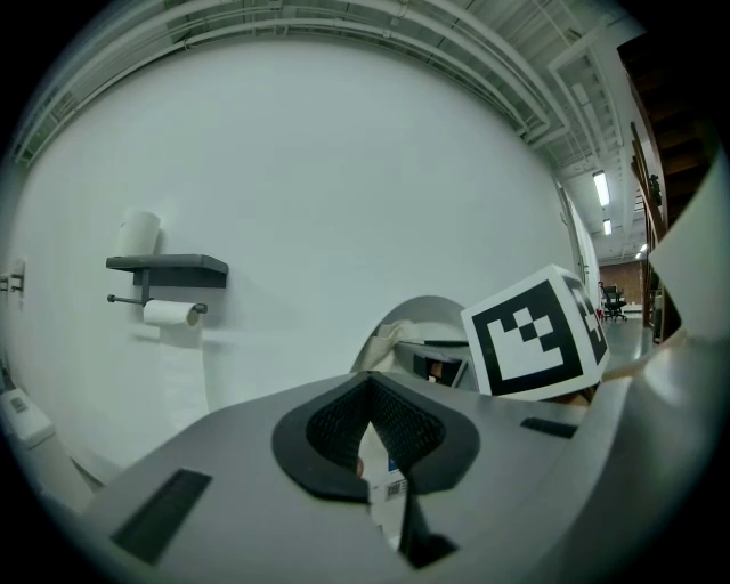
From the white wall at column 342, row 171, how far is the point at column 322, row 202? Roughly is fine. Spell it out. eleven centimetres
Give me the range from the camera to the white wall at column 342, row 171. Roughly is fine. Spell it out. thirty-nine centimetres
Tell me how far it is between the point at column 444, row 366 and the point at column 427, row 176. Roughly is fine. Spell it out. fifty-six centimetres
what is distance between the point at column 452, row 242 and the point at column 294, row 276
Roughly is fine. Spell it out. forty-four centimetres
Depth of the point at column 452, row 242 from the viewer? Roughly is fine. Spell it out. forty-eight centimetres
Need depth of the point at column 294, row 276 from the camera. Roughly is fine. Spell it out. thirty-four centimetres
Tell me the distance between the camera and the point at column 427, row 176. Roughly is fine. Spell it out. forty-seven centimetres
